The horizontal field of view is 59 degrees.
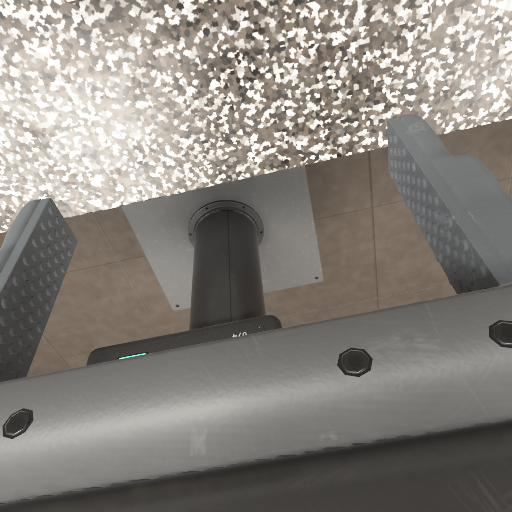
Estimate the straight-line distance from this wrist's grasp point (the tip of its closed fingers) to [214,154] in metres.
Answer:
0.29

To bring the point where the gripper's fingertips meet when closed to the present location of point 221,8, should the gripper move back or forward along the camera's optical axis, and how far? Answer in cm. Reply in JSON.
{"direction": "forward", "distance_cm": 19.6}

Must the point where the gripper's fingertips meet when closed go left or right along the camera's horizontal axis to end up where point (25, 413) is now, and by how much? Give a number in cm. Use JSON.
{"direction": "left", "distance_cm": 2.3}

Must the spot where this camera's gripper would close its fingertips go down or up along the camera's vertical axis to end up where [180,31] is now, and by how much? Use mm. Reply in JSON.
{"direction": "up", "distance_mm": 153}

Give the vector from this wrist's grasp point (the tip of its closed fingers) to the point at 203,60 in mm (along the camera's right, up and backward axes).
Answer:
(-31, 136, -220)

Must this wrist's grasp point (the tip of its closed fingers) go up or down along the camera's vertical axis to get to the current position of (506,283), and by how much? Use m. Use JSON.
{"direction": "down", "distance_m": 0.029}

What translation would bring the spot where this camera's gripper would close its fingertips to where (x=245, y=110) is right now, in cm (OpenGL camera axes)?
(0.2, 10.5, -25.0)

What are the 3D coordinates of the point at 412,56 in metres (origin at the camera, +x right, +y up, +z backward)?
(0.131, 0.167, -0.381)

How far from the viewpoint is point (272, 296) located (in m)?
1.78

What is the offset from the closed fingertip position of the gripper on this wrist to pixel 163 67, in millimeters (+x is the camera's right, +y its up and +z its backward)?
(-64, 131, -222)

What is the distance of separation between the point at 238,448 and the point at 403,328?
28mm

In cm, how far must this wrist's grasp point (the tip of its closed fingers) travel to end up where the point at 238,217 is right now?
96.2

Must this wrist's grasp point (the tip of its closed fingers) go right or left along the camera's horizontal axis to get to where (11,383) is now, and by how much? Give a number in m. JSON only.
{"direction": "left", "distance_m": 0.028}

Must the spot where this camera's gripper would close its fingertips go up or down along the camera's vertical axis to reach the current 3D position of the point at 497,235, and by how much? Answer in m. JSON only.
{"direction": "down", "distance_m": 0.020}

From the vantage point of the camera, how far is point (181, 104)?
39.5 cm

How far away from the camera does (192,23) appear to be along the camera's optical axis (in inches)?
13.94

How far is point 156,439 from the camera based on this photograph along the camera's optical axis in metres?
0.06

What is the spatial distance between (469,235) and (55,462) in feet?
0.28

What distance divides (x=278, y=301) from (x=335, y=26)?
4.872 feet

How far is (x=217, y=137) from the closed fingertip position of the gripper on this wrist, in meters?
0.28
